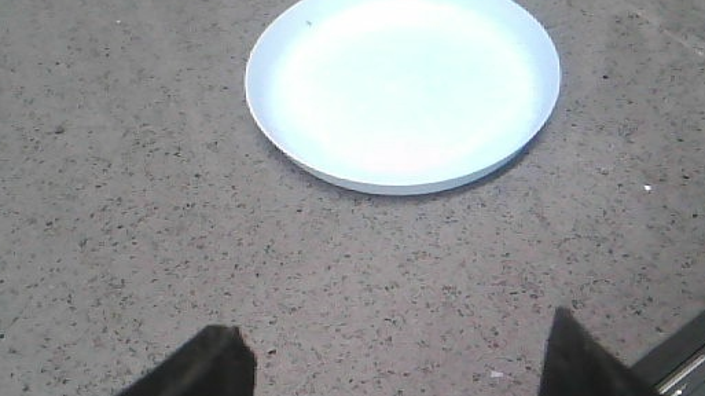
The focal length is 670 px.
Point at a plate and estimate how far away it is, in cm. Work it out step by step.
Pixel: (393, 83)
Endpoints: (246, 84), (558, 84)
Span in the image = 558 − 246 = 312 px
True span ≈ 18.0 cm
Distance from the camera = focal length × true span / span in the image = 670 × 18.0 / 312 = 38.7 cm
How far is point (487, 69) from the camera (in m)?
0.413
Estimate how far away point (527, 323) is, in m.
0.312
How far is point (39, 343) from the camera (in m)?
0.315
